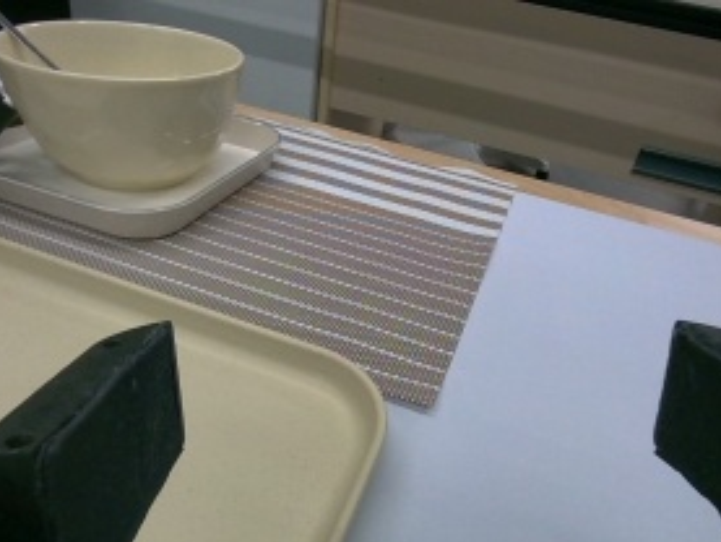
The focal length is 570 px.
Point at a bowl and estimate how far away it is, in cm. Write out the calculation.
Pixel: (126, 113)
Edges: (14, 105), (232, 105)
Span in pixels = 232 - 14 = 218 px
True span: about 10.2 cm
Depth = focal length * true span / span in pixels = 570 * 10.2 / 218 = 26.7 cm
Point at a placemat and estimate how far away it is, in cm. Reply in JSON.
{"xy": [339, 254], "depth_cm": 28.5}
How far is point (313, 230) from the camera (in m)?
0.302
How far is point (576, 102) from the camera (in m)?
1.270
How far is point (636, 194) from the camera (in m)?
1.394
